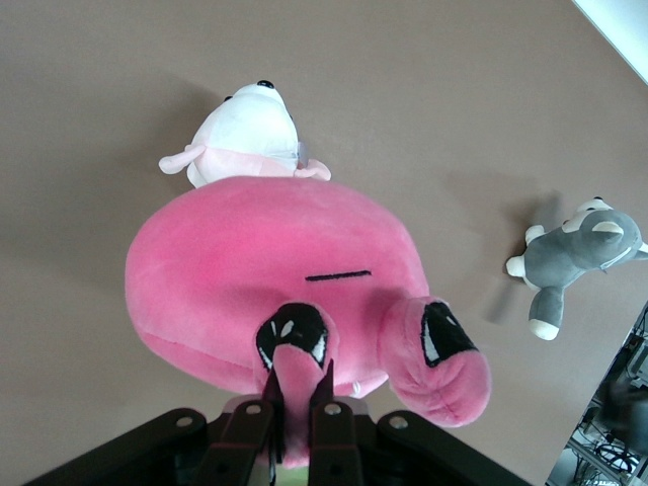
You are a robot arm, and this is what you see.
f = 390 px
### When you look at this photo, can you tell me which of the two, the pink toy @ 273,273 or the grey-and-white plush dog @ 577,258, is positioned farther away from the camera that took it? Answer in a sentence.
When the pink toy @ 273,273 and the grey-and-white plush dog @ 577,258 are compared by camera distance, the farther is the grey-and-white plush dog.

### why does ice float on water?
ice floats because water expands when it freezes, making it less dense than the liquid.

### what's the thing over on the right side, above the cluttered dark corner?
it's a small grey and white stuffed animal.

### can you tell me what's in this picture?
a robot gripper is at a big pink plush toy with one-line eye and toothy black mouths, with a small white and pale pink plush behind it and a grey and white plush off to the right on a plain beige surface.

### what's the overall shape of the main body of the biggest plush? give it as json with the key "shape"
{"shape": "rounded oval"}

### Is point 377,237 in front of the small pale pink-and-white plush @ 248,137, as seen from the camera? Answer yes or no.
yes

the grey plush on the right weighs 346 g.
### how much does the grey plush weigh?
346 g

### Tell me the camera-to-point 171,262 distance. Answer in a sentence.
The distance between the lens and point 171,262 is 187 mm.

